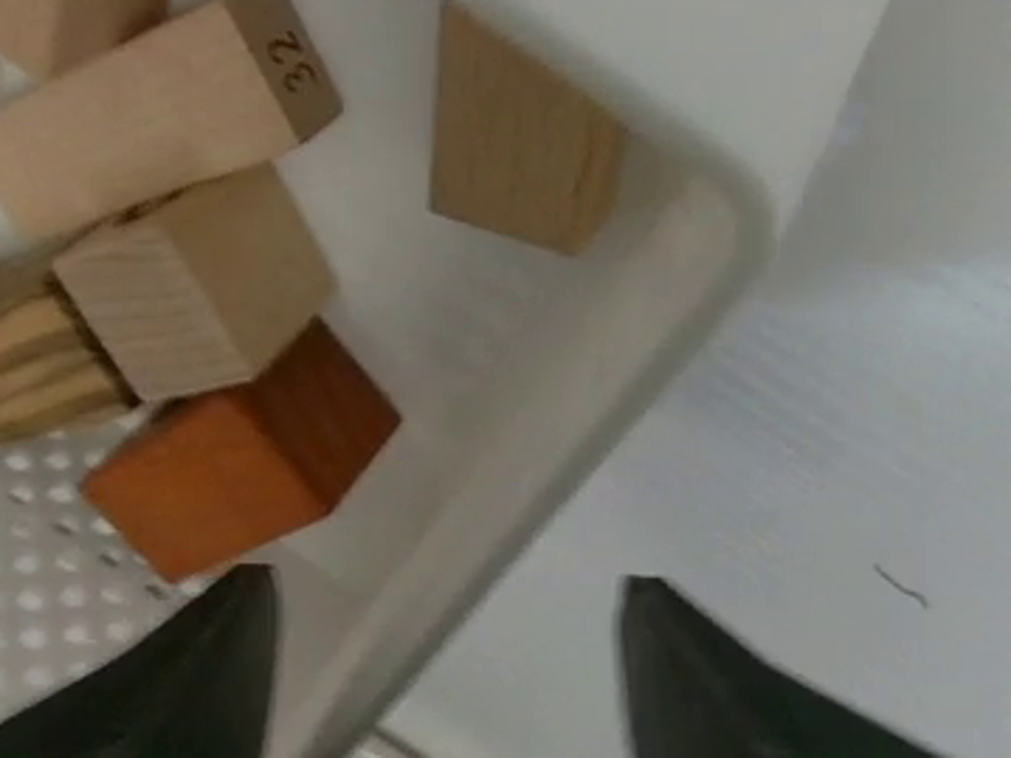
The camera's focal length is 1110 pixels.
(1) Looking at the picture, what's the actual width of the reddish-orange block at <246, 460>? Use a full sentence.
Solution: A grasp on the reddish-orange block at <246, 460> requires a jaw opening of about 3.1 cm.
(2) Depth comparison between the reddish-orange block at <246, 460> and the lone tan block at <528, 162>: which is farther? Use a full sentence.
Solution: Comparing the reddish-orange block at <246, 460> with the lone tan block at <528, 162>, the object at greater depth is the reddish-orange block.
(3) Compute the depth of the pale tan cube in camera coordinates. Use a full sentence.
Solution: The pale tan cube lies at roughly 18.3 cm from the camera.
